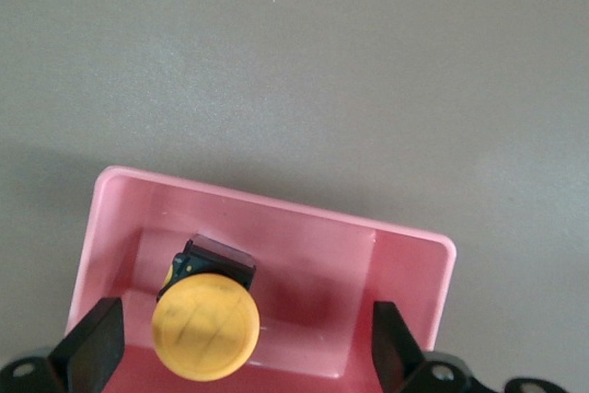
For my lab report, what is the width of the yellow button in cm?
~3.7 cm
